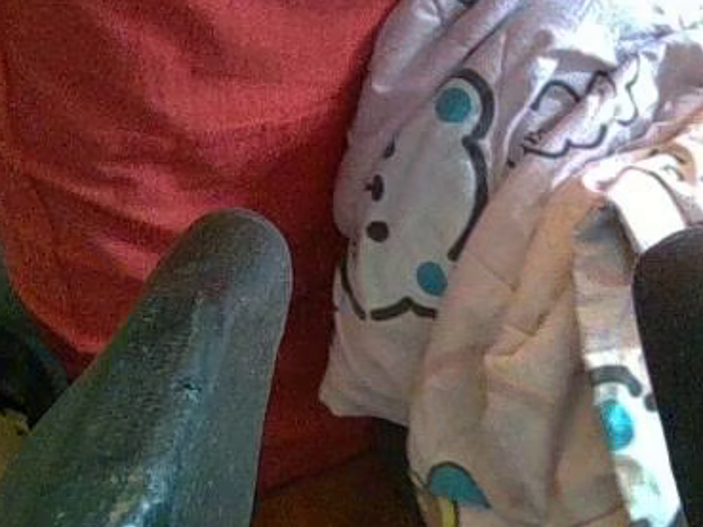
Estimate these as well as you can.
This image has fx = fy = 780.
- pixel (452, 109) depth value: 521 mm
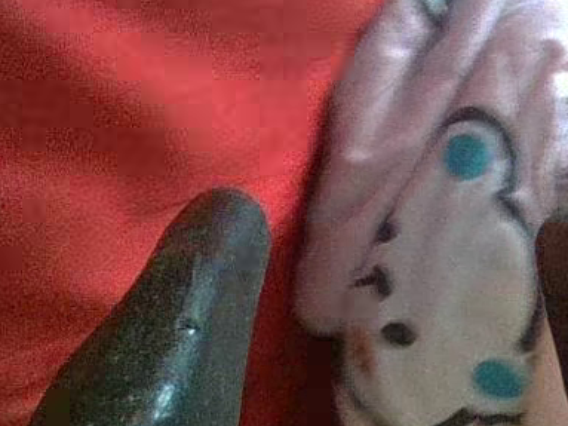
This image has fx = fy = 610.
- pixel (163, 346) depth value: 66 mm
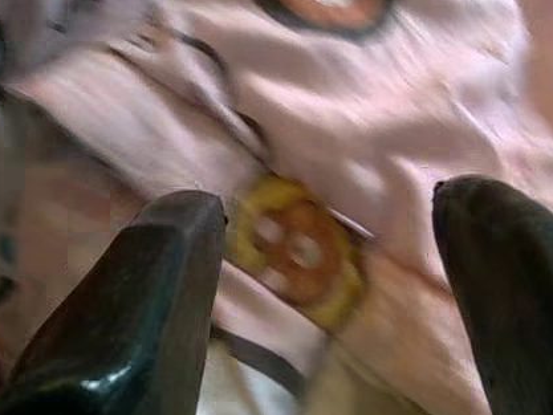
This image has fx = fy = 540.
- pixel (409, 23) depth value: 263 mm
